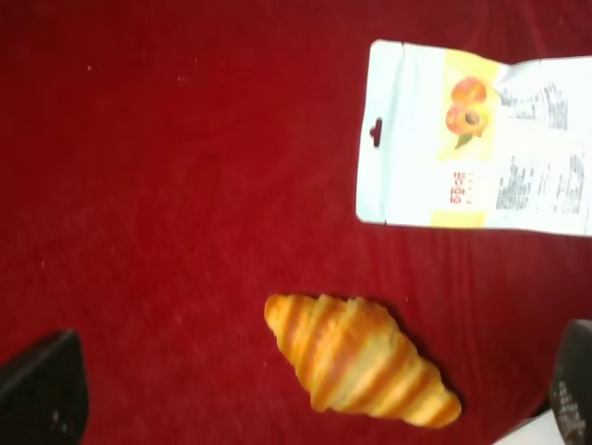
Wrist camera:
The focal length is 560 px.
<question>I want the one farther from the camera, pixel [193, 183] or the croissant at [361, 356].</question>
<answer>pixel [193, 183]</answer>
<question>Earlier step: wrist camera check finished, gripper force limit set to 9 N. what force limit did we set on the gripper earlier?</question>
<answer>9 N</answer>
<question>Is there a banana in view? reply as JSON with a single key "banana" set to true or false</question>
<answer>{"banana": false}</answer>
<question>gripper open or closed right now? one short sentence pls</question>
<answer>The gripper is open.</answer>
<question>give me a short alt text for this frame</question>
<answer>Croissant and snack packet on red cloth</answer>
